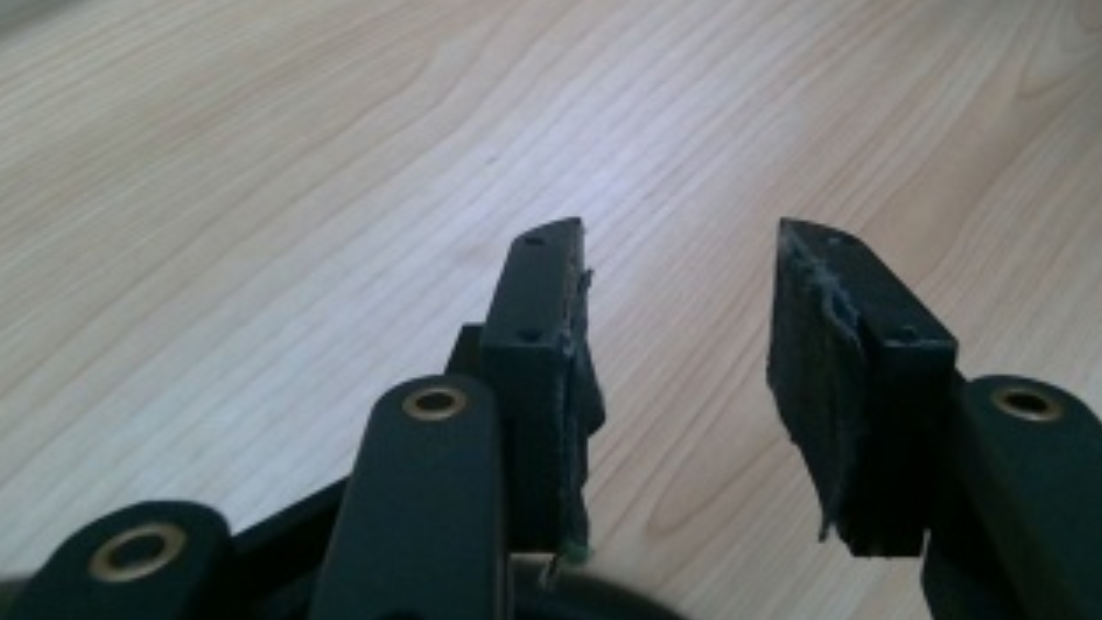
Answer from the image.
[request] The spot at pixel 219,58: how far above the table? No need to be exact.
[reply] 0 in
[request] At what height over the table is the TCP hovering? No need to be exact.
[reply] 3 in
